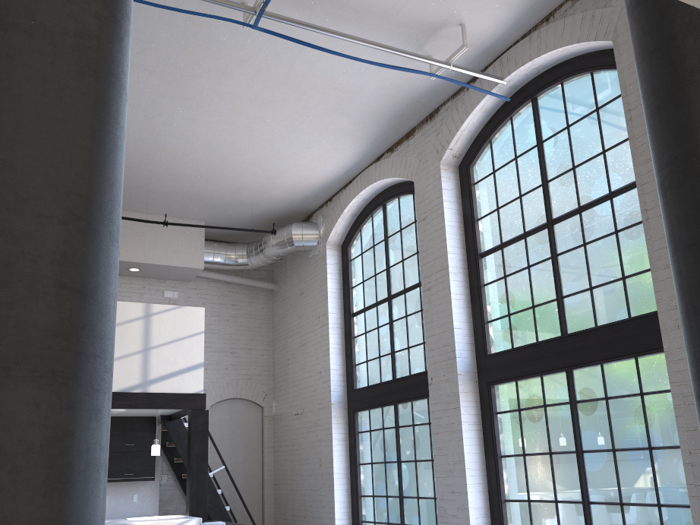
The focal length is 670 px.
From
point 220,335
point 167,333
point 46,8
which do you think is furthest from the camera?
point 220,335

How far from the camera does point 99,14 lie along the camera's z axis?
1.85m

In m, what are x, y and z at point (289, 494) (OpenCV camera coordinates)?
(-0.96, 3.66, 10.54)

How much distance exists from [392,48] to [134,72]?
270cm

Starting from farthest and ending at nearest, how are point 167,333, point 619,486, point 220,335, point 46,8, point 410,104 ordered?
point 220,335, point 167,333, point 410,104, point 619,486, point 46,8

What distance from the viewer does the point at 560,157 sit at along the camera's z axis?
646cm

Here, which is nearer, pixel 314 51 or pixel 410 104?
pixel 314 51

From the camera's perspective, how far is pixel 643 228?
18.1ft

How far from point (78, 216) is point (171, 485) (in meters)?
9.69

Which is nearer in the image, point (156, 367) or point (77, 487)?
point (77, 487)

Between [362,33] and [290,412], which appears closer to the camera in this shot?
[362,33]

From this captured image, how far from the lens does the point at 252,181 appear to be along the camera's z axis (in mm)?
9644

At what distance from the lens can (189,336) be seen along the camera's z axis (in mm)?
8453

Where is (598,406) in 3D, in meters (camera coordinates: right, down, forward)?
(2.12, 1.22, 5.73)

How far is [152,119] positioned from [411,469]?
5.18m

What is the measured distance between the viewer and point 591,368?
5.84 metres

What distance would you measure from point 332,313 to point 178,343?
2.48 metres

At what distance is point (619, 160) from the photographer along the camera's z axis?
583 centimetres

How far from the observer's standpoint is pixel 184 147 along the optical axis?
855cm

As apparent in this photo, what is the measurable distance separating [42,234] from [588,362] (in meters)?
5.15

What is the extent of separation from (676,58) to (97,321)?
10.0 feet

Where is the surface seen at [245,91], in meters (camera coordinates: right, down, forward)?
(-1.14, -1.86, 7.39)

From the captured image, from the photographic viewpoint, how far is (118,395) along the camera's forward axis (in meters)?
7.84
